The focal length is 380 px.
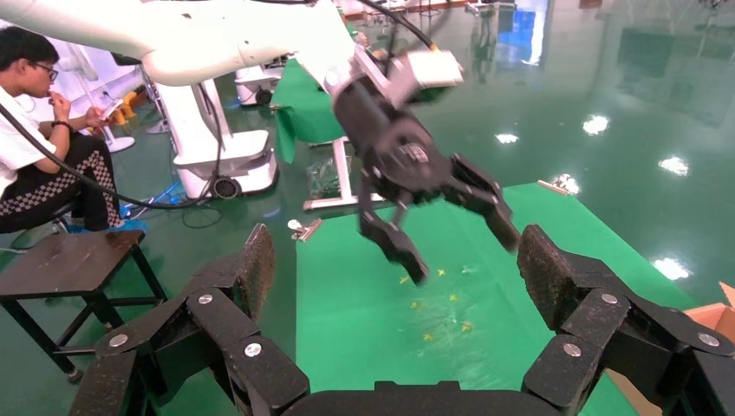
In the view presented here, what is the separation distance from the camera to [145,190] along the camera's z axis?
2.581m

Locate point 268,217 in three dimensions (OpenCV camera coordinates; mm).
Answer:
(-599, 28, 2224)

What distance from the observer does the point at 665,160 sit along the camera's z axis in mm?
2181

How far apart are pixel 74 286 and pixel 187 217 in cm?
109.3

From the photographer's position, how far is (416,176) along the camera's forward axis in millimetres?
323

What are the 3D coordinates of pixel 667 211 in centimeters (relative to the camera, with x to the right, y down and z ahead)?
(146.0, -0.6, 183.5)

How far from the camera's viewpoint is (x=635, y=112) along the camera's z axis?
8.755 feet

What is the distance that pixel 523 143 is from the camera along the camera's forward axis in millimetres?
2479

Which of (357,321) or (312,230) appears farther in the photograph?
(312,230)

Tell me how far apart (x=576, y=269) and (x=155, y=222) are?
2.498 m

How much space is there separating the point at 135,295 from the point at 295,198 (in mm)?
1007

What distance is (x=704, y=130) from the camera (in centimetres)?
241.4

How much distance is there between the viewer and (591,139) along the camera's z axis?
243.1 centimetres

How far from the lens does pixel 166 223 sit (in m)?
2.211

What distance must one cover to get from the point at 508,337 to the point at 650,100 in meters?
3.089

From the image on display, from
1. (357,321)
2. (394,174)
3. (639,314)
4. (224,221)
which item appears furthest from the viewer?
(224,221)

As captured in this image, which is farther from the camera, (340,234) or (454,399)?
(340,234)

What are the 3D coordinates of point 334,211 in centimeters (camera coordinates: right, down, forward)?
(-20.7, -0.8, 218.2)

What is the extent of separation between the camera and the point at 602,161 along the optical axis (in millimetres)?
2230

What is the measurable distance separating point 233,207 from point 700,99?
3351 mm

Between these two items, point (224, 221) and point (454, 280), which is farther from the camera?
point (224, 221)

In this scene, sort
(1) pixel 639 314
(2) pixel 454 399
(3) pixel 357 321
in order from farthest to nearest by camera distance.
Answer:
(3) pixel 357 321 > (1) pixel 639 314 > (2) pixel 454 399

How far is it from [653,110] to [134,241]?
3269 millimetres
